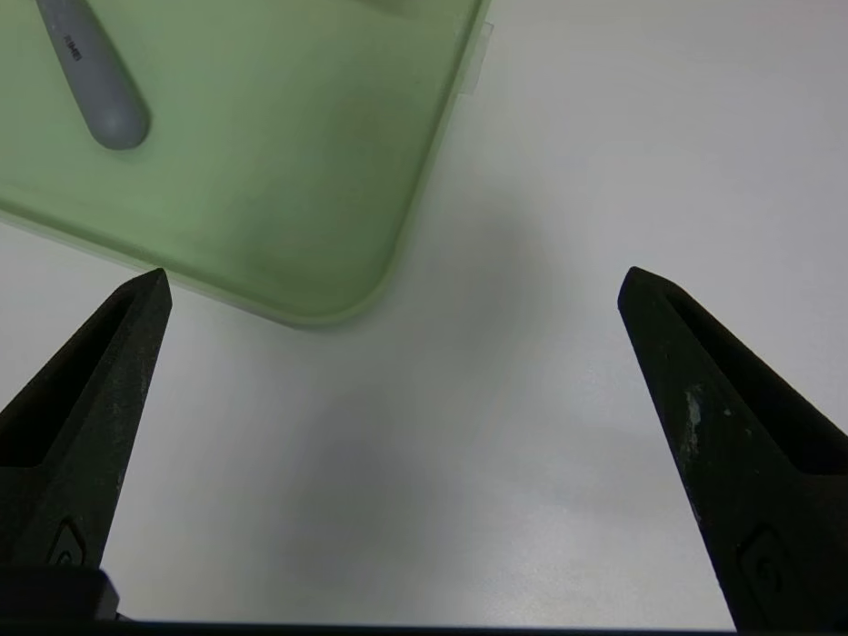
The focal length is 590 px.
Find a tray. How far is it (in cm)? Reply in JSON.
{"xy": [265, 163], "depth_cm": 24.9}
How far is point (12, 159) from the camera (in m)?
0.272
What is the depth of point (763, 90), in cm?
21.9
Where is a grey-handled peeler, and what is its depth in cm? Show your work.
Pixel: (90, 67)
Edge pixels: (65, 76), (117, 50)
Size in pixels = √((117 − 65)² + (76 − 50)²) = 58 px
True size ≈ 2.4 cm
Depth = focal length × true size / size in pixels = 590 × 2.4 / 58 = 24.4 cm
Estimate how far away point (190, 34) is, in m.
0.260
